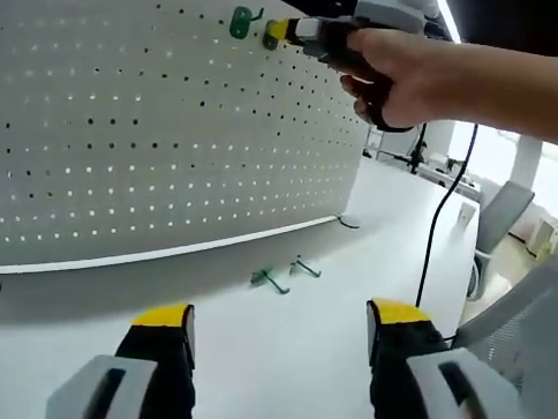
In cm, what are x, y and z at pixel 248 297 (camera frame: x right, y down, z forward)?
(-3.7, 10.9, 28.7)

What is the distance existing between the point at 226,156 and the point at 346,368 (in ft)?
0.96

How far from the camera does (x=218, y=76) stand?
252 mm

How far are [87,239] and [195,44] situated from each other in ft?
0.86

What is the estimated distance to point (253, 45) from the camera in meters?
0.26

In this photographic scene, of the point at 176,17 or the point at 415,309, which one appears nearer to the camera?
the point at 415,309

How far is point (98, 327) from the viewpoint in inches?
6.86

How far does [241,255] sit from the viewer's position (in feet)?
1.20

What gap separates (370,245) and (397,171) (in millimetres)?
1412

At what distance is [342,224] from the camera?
555mm

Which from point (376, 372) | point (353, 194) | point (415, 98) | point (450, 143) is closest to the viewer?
point (376, 372)

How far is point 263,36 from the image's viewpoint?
25.8cm

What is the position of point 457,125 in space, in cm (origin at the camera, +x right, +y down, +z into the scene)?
(378.9, -169.7, 392.1)

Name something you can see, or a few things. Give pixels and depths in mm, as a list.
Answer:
- counter (276, 336): 239 mm
- white pegboard (155, 118): 228 mm

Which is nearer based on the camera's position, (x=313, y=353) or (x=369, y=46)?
(x=369, y=46)

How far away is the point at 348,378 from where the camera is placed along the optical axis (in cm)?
19.8

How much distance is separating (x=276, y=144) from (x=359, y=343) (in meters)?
0.30

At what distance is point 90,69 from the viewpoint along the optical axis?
0.15 metres
